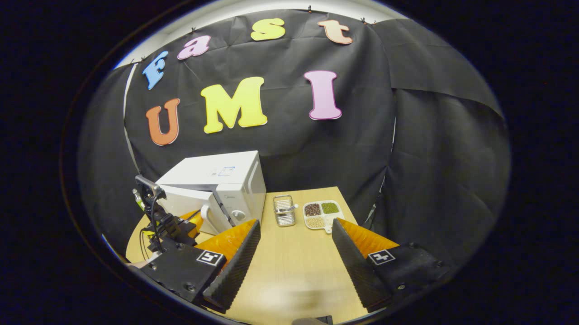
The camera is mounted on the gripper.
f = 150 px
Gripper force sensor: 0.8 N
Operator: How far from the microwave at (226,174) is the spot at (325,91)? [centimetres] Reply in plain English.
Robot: Roughly 62.0 centimetres.
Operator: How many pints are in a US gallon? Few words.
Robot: Eight pints
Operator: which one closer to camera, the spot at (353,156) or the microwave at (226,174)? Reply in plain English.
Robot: The microwave at (226,174) is in front.
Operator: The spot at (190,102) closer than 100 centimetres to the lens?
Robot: Yes.
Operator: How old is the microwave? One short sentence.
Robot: I can't tell its age from a photo.
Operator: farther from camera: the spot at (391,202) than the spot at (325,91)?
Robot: Yes.
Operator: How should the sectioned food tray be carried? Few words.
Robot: Keep it level to avoid spills.
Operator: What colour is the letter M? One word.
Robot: Yellow
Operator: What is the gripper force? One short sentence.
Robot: The gripper force reads 0.8 N.
